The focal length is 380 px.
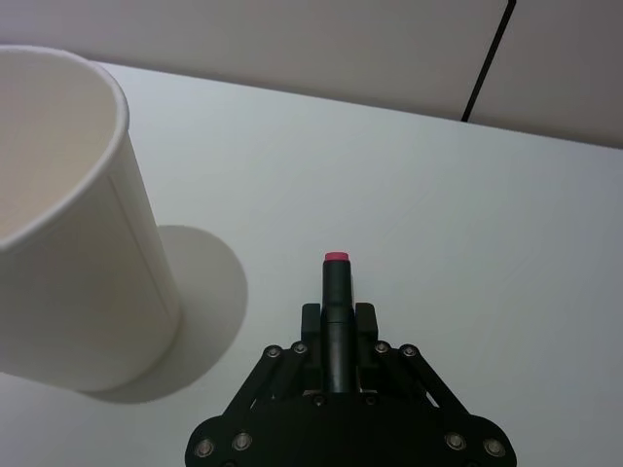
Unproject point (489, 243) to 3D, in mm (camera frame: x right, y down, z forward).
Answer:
(104, 6, 225)

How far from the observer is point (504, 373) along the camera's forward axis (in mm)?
186

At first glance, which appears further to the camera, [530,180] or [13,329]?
[530,180]

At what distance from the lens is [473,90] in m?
0.276

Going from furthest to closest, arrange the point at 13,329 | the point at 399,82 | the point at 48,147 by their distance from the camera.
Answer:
the point at 399,82
the point at 48,147
the point at 13,329

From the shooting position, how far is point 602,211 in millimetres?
243

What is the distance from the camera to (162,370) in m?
0.178

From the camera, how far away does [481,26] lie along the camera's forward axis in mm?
240

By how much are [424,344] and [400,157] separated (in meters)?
0.130

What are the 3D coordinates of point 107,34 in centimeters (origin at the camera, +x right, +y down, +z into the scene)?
(-16.4, -15.9, 30.2)

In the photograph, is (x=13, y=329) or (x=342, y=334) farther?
(x=342, y=334)

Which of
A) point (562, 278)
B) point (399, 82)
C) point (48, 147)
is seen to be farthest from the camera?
point (399, 82)

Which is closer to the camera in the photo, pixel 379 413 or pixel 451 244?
pixel 379 413

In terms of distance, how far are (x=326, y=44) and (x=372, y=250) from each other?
0.511 feet

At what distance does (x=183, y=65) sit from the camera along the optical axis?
310mm

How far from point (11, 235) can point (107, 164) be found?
0.99 inches

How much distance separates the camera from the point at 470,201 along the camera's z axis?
0.243m

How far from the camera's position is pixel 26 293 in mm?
91

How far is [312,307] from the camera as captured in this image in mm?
168

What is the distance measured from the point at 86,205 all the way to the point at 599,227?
0.274 meters

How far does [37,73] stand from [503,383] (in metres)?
0.229

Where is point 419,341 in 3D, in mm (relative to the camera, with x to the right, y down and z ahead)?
(53, 54, 192)

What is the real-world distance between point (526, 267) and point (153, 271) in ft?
0.646
